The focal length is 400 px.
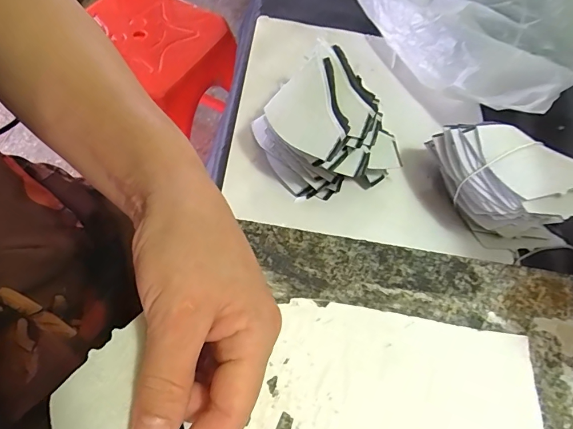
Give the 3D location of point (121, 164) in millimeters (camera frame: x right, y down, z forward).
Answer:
(-89, -27, 213)

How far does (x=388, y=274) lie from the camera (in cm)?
30.5

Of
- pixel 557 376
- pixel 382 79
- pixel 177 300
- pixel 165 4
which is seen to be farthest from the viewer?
pixel 165 4

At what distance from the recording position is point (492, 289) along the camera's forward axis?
0.306m

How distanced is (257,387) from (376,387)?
0.119 m

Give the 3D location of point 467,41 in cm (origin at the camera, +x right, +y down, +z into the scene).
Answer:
(17.1, -16.4, 38.7)

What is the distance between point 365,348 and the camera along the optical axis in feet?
0.904

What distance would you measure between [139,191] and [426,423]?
0.224 meters

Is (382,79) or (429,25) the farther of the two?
(382,79)

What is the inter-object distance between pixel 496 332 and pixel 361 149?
6.55 inches

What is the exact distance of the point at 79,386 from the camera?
0.604ft

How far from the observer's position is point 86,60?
0.241 metres

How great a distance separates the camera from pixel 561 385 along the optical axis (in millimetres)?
276

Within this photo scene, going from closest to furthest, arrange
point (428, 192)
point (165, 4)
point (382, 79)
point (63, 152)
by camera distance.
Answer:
point (63, 152)
point (428, 192)
point (382, 79)
point (165, 4)

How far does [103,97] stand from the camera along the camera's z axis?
225 millimetres

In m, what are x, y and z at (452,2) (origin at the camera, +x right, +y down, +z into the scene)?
(0.171, -0.218, 0.421)

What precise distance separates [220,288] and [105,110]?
12.3 centimetres

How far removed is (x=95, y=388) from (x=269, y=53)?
393 mm

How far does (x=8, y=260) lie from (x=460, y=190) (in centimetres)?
37.0

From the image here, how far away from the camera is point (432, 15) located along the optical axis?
0.411 m

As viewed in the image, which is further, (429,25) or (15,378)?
(429,25)

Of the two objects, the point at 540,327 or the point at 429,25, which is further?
the point at 429,25

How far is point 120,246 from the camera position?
440mm
